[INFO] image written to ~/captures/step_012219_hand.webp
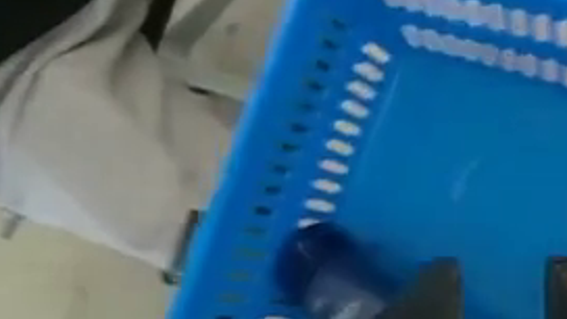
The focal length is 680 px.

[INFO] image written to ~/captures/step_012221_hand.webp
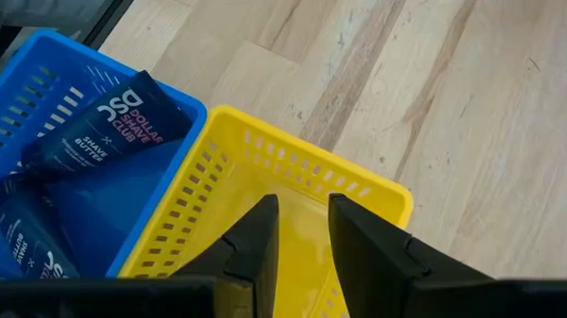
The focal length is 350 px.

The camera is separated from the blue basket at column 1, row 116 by 182 mm.
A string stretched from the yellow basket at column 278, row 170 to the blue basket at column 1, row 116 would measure 159 mm.
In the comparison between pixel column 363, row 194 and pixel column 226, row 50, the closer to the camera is pixel column 363, row 194.
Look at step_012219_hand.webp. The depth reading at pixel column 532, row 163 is 210 mm.
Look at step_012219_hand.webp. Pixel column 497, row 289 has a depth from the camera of 211 mm.
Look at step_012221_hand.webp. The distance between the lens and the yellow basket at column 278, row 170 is 213 mm.
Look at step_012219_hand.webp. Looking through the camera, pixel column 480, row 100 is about 222 mm away.
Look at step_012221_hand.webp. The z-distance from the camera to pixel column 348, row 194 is 199 mm.
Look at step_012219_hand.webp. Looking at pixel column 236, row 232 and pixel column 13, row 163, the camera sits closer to pixel column 236, row 232.
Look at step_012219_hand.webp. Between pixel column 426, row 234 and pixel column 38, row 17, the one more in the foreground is pixel column 426, row 234.
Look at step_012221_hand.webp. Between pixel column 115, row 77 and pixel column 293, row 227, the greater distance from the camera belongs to pixel column 293, row 227.
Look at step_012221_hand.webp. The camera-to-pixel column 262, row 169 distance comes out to 221 mm.
